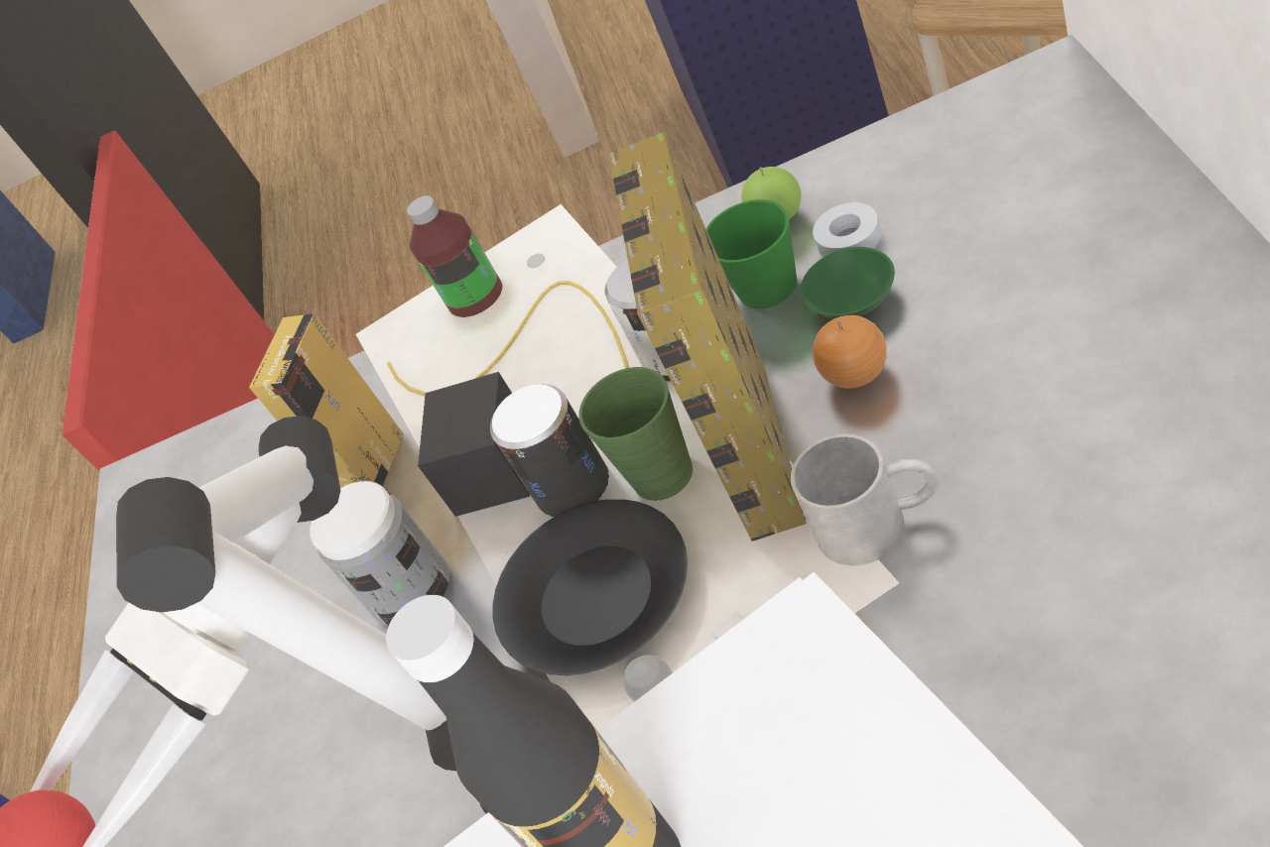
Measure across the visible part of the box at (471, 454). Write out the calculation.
Real size ≈ 12.1 cm
Endpoints: (452, 385), (486, 508)
Size in the image = √((486 − 452)² + (508 − 385)²) = 128 px
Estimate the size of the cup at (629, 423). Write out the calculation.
Real size ≈ 12.0 cm
Endpoints: (613, 372), (654, 500)
Size in the image = √((654 − 613)² + (500 − 372)²) = 134 px
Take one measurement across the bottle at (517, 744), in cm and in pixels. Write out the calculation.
Real size ≈ 5.9 cm
Endpoints: (464, 786), (574, 701)
Size in the image = √((574 − 464)² + (786 − 701)²) = 139 px
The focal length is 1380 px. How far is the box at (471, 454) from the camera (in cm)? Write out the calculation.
Depth = focal length × real size ÷ size in the image = 1380 × 12.1 ÷ 128 = 130.5 cm
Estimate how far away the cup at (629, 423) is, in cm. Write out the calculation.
Depth = focal length × real size ÷ size in the image = 1380 × 12.0 ÷ 134 = 123.6 cm
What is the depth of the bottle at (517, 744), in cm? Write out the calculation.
Depth = focal length × real size ÷ size in the image = 1380 × 5.9 ÷ 139 = 58.6 cm
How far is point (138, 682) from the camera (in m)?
1.320
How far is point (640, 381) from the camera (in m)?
1.212
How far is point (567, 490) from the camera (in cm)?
122.8
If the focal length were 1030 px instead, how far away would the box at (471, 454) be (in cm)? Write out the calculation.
Depth = focal length × real size ÷ size in the image = 1030 × 12.1 ÷ 128 = 97.4 cm
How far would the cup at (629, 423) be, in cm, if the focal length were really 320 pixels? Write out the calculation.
Depth = focal length × real size ÷ size in the image = 320 × 12.0 ÷ 134 = 28.7 cm
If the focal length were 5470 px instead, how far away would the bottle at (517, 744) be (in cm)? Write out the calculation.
Depth = focal length × real size ÷ size in the image = 5470 × 5.9 ÷ 139 = 232.2 cm
